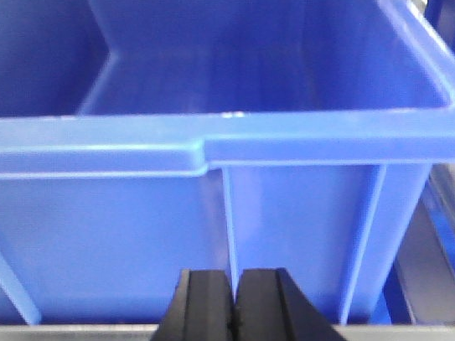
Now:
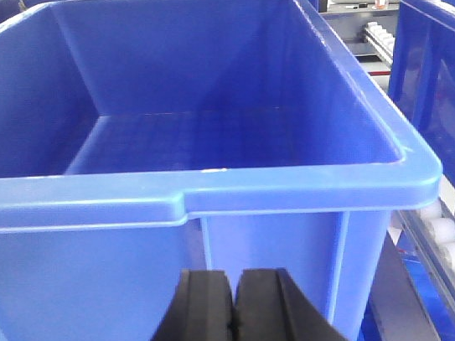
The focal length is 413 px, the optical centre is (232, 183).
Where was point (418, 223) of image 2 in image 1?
[445, 174]
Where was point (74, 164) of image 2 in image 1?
[86, 104]
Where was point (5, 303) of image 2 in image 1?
[17, 249]
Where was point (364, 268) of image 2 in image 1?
[395, 224]
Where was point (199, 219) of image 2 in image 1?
[220, 170]
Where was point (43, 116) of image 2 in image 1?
[52, 53]
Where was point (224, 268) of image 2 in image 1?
[245, 220]
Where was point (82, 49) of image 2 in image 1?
out of view
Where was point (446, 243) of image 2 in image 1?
out of view
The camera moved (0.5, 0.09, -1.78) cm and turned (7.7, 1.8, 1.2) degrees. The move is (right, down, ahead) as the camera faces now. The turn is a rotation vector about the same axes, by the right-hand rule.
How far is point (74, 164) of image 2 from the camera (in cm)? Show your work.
Match in image 1: (86, 104)
Lens distortion: small
Without the rotation = (86, 104) rotated by (-7.7, -1.8, -1.2) degrees = (73, 163)
Shift in x = 73 − 74 = -1 px, too small to triangulate
Depth by eye ≈ 53.1 cm
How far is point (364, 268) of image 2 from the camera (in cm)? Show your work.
Match in image 1: (395, 224)
Lens distortion: small
Without the rotation = (395, 224) rotated by (-7.7, -1.8, -1.2) degrees = (385, 277)
Shift in x = 385 − 364 = 21 px
Pixels from centre = 385 − 232 = 153 px
Depth = (focal length × move right − pixels from centre × move ahead) ÷ shift = (413 × 0.5 − 153 × (-1.78)) ÷ 21 = (206.5 − (-272.34)) ÷ 21 = 478.84 ÷ 21 = 22.8 cm
